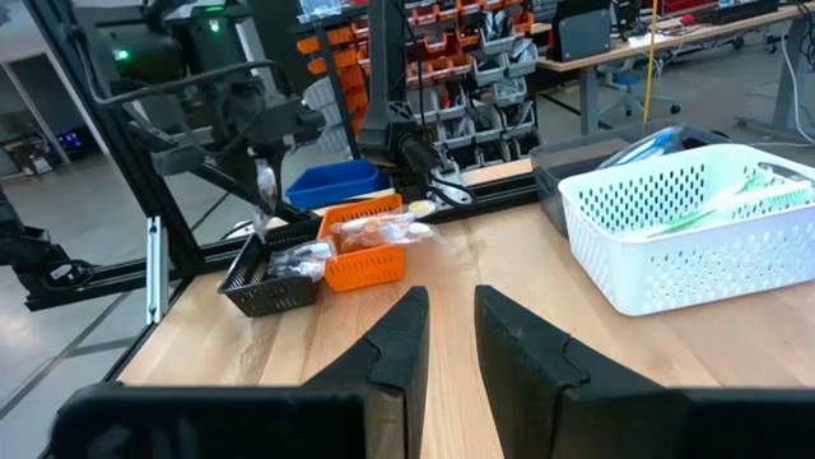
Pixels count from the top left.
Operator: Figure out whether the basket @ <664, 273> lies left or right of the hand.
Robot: From what I can see, right.
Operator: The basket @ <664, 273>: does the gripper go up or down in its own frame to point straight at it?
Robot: It's down.
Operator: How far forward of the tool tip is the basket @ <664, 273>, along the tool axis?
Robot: 203mm.
